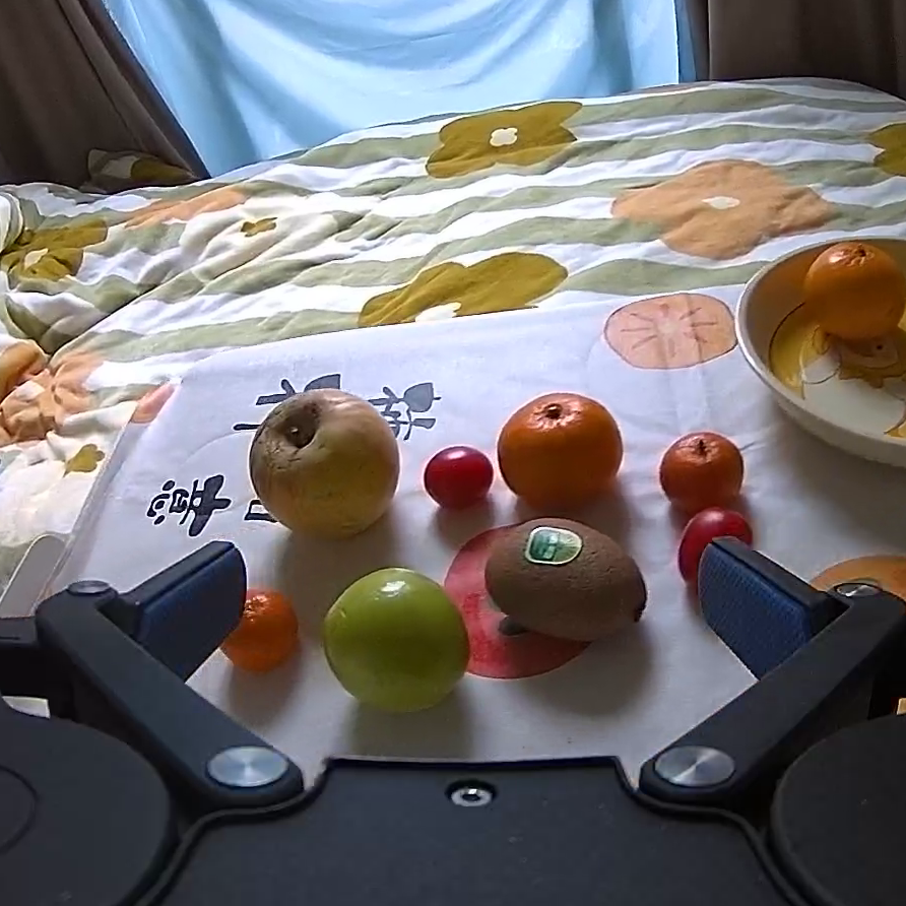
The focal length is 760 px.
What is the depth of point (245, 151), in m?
1.75
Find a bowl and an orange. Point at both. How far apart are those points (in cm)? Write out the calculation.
Bowl: at (904, 399), depth ≈ 35.0 cm
Orange: at (561, 450), depth ≈ 33.6 cm
Offset in the image plane ≈ 18.7 cm
Depth offset = 35.0 − 33.6 = 1.4 cm
Total distance = √(offset in the image plane² + depth offset²) = √(18.7² + 1.4²) = 18.8 cm
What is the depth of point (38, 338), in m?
1.05
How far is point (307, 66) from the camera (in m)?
1.63
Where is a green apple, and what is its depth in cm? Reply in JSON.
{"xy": [396, 638], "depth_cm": 26.1}
